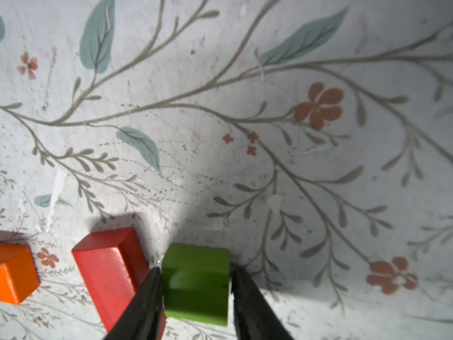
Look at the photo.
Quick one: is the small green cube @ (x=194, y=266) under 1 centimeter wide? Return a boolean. false
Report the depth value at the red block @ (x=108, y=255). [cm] 9.0 centimeters
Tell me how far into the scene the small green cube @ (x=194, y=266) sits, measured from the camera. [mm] 85 millimeters
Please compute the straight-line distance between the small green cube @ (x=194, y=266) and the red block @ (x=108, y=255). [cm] 4.1 centimeters
